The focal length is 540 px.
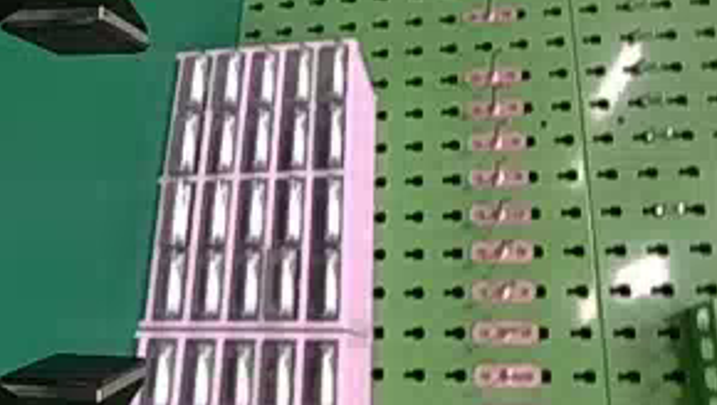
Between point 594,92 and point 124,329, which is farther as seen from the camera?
point 594,92

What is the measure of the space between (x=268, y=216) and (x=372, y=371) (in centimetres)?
23.7

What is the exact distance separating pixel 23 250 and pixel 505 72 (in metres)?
0.599

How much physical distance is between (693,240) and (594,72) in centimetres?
25.8

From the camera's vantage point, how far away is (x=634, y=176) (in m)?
0.659

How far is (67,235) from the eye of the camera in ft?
1.589

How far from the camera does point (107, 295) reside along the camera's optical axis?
0.527 metres

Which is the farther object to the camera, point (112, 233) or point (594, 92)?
point (594, 92)

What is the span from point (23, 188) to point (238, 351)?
238 millimetres

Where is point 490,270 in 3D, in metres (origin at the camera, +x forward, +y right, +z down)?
(0.660, 0.166, 0.085)

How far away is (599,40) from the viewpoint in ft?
2.390

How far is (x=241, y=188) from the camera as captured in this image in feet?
1.942

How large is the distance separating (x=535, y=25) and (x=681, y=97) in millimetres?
218

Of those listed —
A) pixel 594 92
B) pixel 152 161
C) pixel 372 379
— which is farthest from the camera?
pixel 594 92

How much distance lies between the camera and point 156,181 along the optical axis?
0.614 metres

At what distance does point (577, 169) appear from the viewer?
67.4 centimetres

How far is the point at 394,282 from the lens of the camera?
2.230 feet

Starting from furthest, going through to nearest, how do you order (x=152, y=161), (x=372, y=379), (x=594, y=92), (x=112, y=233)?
1. (x=594, y=92)
2. (x=372, y=379)
3. (x=152, y=161)
4. (x=112, y=233)

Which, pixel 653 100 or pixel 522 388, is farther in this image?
pixel 653 100

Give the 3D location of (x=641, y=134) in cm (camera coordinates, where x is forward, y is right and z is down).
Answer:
(68.2, 37.3, -9.0)

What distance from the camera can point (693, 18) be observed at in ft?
2.307

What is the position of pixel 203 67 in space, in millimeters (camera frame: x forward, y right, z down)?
(638, -181, -159)

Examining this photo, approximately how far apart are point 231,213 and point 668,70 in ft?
1.975
